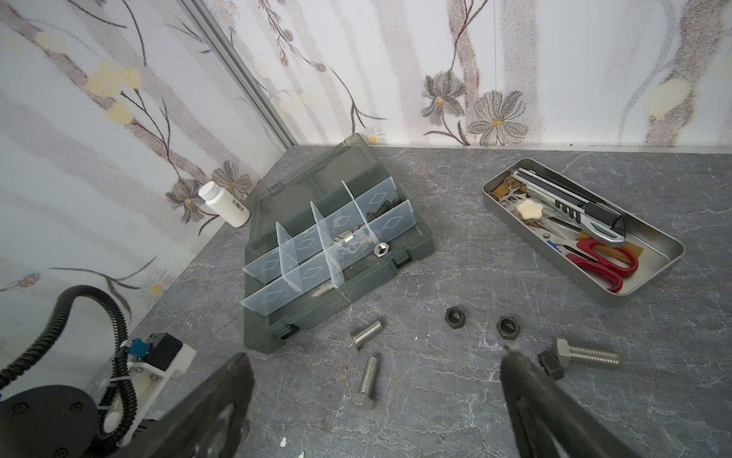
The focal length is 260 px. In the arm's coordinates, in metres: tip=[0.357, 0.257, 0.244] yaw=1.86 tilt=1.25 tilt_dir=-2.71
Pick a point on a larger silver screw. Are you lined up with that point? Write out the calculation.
Larger silver screw: at (593, 357)
Where the gripper would land, going straight down: (464, 438)
Offset right in the picture: about 0.132 m
Offset up in the picture: about 0.050 m
Picture right, in the arm's axes = (cos(yaw), sin(yaw)) = (cos(1.86), sin(1.86)) = (-0.285, 0.958)
Picture up, in the arm's axes = (-sin(yaw), cos(yaw)) = (-0.958, -0.285)
Move = offset right * picture right + offset up * picture up = 0.132 * (-0.285, 0.958) + 0.050 * (-0.958, -0.285) = (-0.086, 0.112) m
Target = tip + move = (0.357, 0.257) + (-0.086, 0.112) = (0.271, 0.369) m
Length of the move = sqrt((-0.086)^2 + 0.112^2) = 0.141 m
Lined up (within 0.02 m)? 0.141 >= 0.02, so no
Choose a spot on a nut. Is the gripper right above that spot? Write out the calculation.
Nut: at (453, 315)
Where the gripper would land, going straight down: (464, 438)
Offset right in the picture: about 0.015 m (measured in the arm's xy plane; from this camera angle, the point appears left of the landing spot)
Offset up in the picture: about 0.110 m
Picture right, in the arm's axes = (cos(yaw), sin(yaw)) = (cos(1.86), sin(1.86)) = (-0.285, 0.958)
Picture up, in the arm's axes = (-sin(yaw), cos(yaw)) = (-0.958, -0.285)
Move = offset right * picture right + offset up * picture up = 0.015 * (-0.285, 0.958) + 0.110 * (-0.958, -0.285) = (-0.110, -0.017) m
Target = tip + move = (0.357, 0.257) + (-0.110, -0.017) = (0.247, 0.240) m
Length of the move = sqrt((-0.110)^2 + (-0.017)^2) = 0.111 m
Lined up (within 0.02 m)? 0.111 >= 0.02, so no
